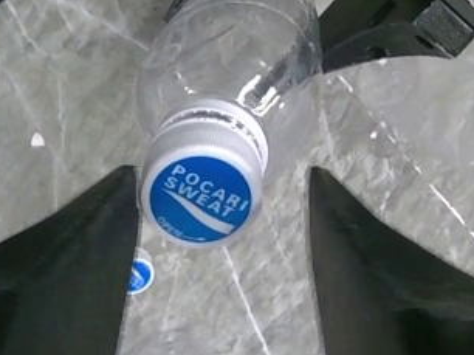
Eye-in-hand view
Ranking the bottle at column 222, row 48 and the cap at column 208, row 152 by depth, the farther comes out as the bottle.
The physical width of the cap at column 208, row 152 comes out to 0.03 m.
